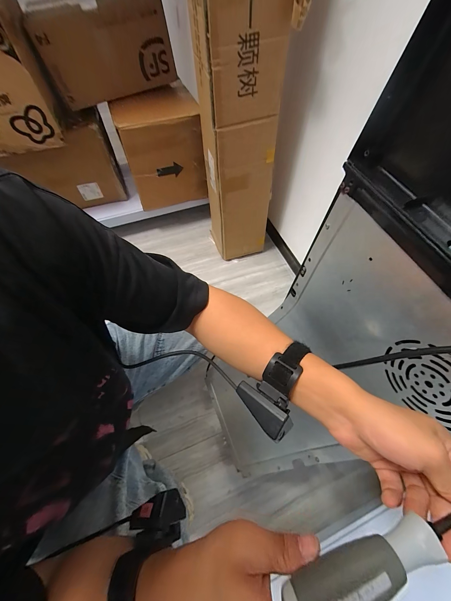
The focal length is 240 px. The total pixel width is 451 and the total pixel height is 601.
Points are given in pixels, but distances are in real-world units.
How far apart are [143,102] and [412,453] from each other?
111.8 centimetres

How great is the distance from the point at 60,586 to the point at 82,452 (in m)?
0.114

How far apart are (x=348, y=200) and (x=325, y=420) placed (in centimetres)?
24.4

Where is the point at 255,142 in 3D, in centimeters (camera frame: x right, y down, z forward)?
(9.2, -47.9, 71.3)

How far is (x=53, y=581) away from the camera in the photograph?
9.54 inches

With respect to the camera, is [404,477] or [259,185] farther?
[259,185]

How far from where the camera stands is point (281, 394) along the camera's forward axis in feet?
0.864

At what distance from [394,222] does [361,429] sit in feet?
0.663

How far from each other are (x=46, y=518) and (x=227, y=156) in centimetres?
87.2

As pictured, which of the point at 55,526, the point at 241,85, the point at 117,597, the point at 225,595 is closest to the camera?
the point at 225,595

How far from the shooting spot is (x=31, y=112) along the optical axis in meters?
0.681

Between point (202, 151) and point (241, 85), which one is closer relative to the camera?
point (241, 85)

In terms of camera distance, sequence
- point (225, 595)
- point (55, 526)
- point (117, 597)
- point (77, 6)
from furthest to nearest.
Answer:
point (77, 6) > point (55, 526) > point (117, 597) > point (225, 595)

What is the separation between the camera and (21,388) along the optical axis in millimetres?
200

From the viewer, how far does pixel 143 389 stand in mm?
570

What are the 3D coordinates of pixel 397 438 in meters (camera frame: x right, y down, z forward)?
(0.139, 0.111, 0.191)

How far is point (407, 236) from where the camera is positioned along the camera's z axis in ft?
0.769

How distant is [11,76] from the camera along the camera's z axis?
24.16 inches

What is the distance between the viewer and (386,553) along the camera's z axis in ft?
0.526

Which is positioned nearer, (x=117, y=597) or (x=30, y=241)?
(x=30, y=241)

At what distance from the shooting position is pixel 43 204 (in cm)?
19.7

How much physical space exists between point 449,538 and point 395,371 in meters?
0.153

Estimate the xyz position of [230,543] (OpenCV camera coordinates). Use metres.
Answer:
(0.003, 0.185, 0.179)
